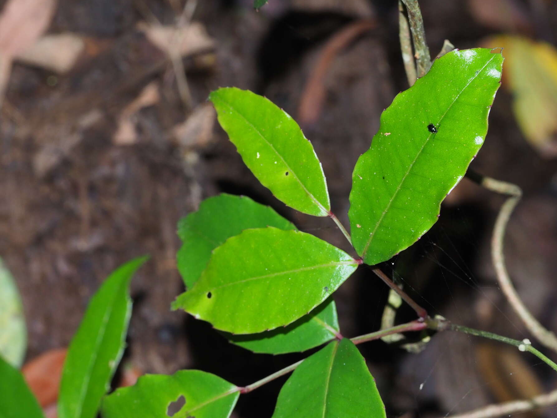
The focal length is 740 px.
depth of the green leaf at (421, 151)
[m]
about 0.193 meters
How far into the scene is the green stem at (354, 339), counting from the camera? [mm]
about 211 millimeters
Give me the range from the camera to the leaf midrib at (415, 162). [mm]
about 194 millimeters
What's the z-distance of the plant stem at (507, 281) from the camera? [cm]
about 26.8 centimeters
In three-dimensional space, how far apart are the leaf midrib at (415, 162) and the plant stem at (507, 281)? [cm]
about 9.3 centimeters
